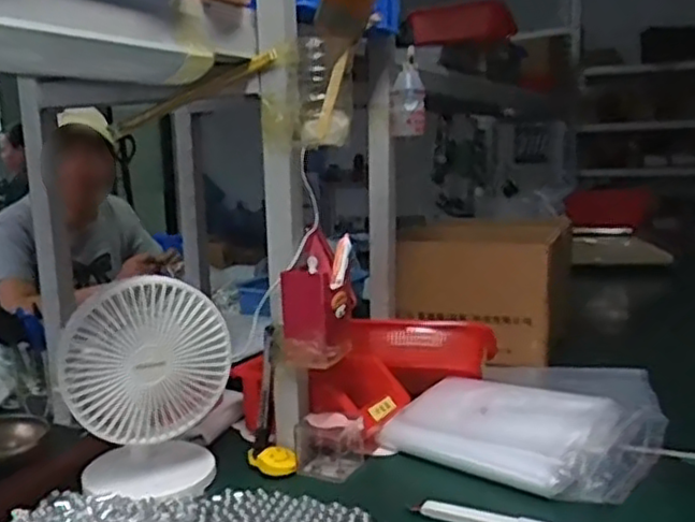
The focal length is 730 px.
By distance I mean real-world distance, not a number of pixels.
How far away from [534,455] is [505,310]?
0.39m

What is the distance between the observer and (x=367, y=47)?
0.99 metres

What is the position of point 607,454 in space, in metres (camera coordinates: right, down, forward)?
(0.254, 0.190, 0.727)

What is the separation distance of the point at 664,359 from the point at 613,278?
1.486 feet

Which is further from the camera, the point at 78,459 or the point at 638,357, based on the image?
the point at 638,357

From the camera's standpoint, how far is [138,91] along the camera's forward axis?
2.667 feet

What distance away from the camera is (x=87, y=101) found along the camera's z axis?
845 millimetres

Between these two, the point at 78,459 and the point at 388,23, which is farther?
the point at 388,23

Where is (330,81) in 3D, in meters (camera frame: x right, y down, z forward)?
(-0.017, -0.176, 0.730)

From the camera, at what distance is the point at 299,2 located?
29.84 inches

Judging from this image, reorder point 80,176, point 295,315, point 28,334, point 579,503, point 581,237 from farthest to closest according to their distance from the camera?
point 581,237 → point 80,176 → point 28,334 → point 295,315 → point 579,503

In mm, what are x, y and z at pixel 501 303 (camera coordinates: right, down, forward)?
(222, 62, 1076)

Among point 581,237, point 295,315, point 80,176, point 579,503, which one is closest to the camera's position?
point 579,503

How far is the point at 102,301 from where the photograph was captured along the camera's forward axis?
2.207ft

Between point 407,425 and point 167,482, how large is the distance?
0.27 m

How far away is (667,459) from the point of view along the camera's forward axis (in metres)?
0.75

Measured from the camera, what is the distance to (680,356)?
136.4 centimetres

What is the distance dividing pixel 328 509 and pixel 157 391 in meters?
0.20

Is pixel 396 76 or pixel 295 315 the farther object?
pixel 396 76

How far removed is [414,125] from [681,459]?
1.687 ft

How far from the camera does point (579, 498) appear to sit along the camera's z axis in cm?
67.0

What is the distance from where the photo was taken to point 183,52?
0.60m

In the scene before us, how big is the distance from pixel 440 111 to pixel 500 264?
164.3 centimetres
